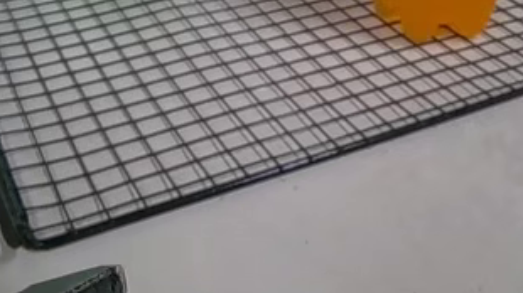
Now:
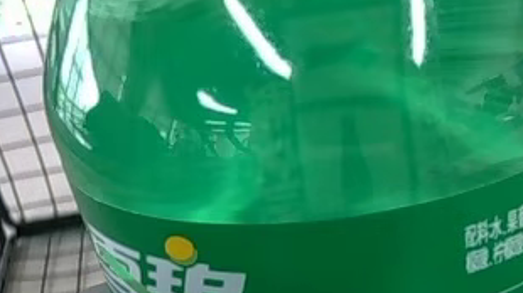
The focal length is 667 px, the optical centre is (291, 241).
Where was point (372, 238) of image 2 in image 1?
out of view
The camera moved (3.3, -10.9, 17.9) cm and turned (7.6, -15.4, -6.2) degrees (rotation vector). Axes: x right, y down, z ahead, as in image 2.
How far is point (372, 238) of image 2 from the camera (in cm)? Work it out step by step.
In image 1: out of view, so can't triangulate
Depth ≈ 5.5 cm
